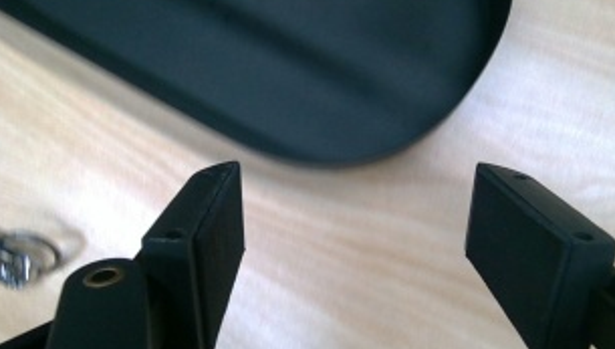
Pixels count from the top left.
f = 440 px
Can you tell how far the point at (x=321, y=228) is from the camera?
A: 9.4 cm
B: 20.3 cm
B
what depth is the point at (x=398, y=3) at
A: 11.6 cm
B: 3.7 cm
C: 6.6 cm
D: 20.7 cm
D
Could you estimate how far the point at (x=454, y=61) is from the camera?
A: 8.7 cm
B: 13.2 cm
C: 20.1 cm
D: 30.5 cm
C
How far back from the lens is the point at (x=230, y=140)?
A: 13.9 cm
B: 32.2 cm
C: 21.2 cm
C
I want to know how far the point at (x=23, y=146) is from the point at (x=398, y=3).
A: 20.0 cm
B: 9.3 cm
A
